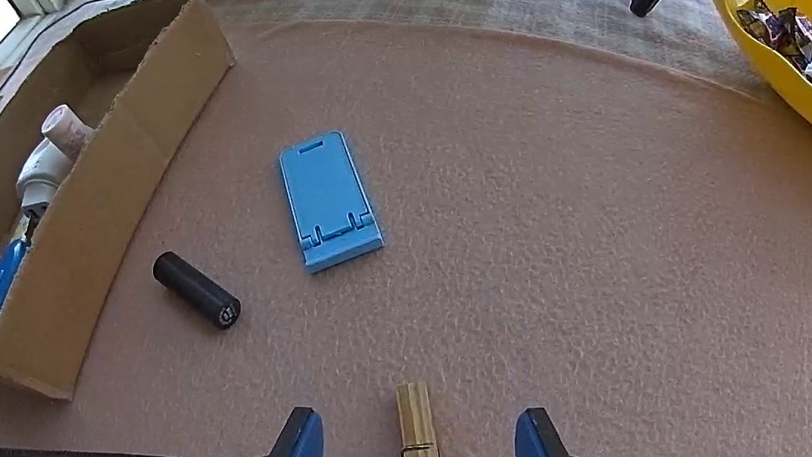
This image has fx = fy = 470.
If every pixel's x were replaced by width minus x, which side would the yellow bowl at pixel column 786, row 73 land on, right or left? left
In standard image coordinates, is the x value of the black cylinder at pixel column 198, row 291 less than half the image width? yes
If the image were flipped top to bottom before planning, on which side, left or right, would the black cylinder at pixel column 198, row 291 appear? left
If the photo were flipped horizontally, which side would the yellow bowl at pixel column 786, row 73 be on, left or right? left
